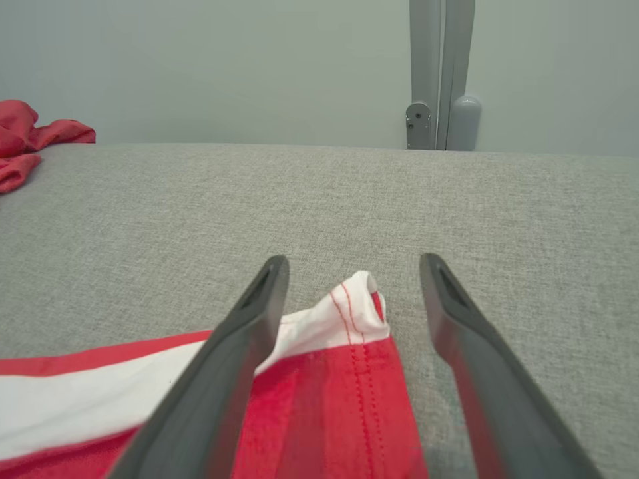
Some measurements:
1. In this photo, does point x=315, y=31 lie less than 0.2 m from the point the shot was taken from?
no
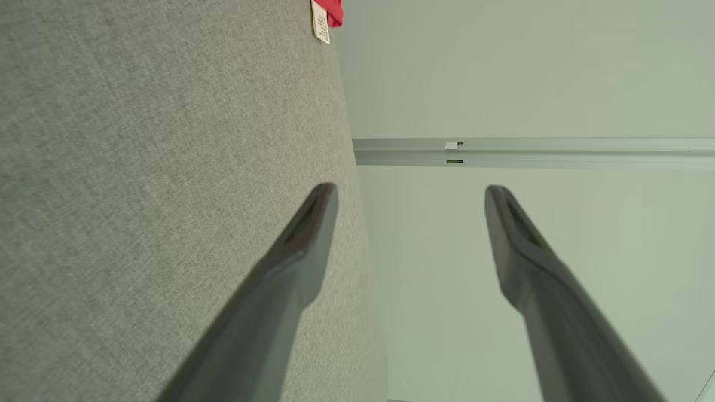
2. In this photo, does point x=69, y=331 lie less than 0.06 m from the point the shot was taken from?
no
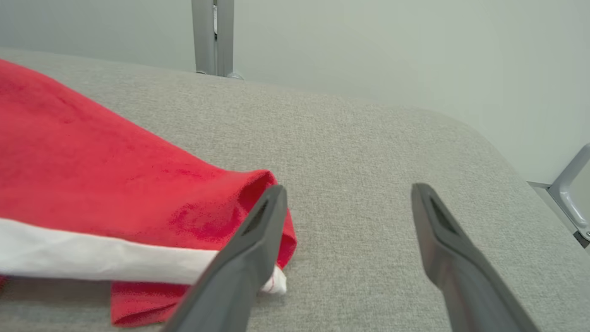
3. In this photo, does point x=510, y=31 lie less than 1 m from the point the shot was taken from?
yes
